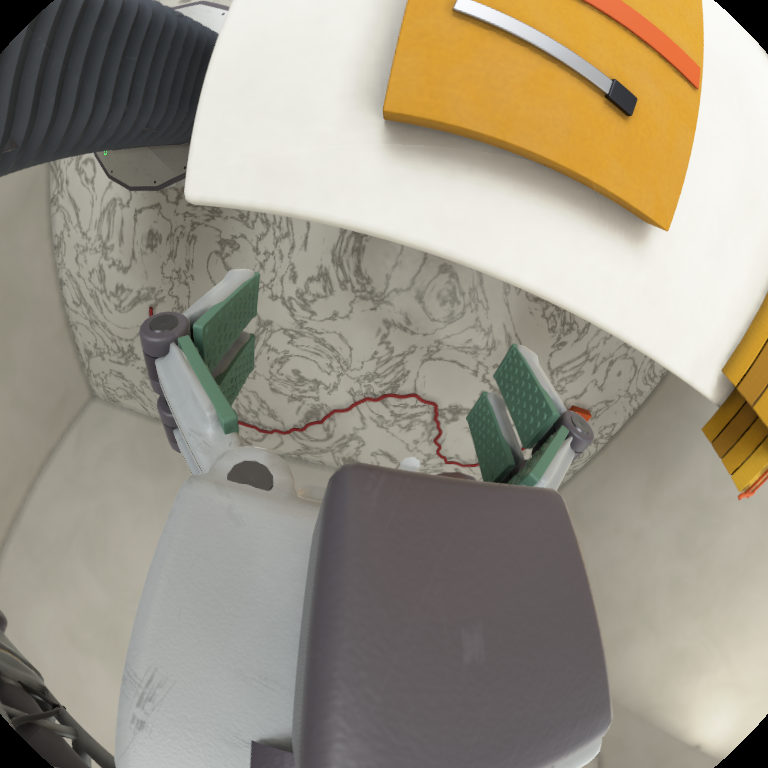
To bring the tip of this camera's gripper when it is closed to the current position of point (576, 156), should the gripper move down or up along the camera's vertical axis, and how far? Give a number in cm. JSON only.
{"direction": "up", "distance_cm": 17.4}

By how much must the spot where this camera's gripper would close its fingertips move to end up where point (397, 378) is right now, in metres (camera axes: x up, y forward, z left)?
(0.010, 1.153, -0.060)

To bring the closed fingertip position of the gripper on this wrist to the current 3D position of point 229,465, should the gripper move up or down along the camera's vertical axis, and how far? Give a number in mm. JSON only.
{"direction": "down", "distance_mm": 28}

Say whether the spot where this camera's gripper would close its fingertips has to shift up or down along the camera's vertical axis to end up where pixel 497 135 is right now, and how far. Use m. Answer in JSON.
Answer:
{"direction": "up", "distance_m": 0.175}

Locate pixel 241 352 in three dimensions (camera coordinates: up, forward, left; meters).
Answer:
(0.013, 0.117, 0.059)

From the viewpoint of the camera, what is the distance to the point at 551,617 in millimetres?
20

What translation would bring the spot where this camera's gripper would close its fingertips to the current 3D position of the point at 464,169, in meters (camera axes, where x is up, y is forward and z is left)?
(0.176, 0.082, -0.074)

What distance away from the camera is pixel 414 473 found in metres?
0.031

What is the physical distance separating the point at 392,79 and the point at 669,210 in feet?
0.940

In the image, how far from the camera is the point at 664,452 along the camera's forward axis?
114.0 centimetres

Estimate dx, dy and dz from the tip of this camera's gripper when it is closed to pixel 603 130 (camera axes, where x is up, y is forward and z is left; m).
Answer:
(0.199, 0.008, -0.187)

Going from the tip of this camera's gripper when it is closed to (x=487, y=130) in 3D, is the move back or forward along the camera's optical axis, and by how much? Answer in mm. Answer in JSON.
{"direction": "forward", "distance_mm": 29}

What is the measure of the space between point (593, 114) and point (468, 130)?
0.386 feet

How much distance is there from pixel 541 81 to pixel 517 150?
6.9 centimetres

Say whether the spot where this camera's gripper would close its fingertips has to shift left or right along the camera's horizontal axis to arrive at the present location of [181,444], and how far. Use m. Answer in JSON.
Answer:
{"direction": "left", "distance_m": 0.063}

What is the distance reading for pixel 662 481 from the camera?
3.613ft

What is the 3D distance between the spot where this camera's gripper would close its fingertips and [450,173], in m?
0.202

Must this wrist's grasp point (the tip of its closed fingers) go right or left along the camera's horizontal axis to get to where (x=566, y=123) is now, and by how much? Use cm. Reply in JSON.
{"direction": "right", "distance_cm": 14.8}

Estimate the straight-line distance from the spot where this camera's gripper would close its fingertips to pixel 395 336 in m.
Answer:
1.037

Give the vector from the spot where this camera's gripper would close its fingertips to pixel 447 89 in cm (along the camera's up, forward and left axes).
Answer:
(20.1, 1.0, -4.9)
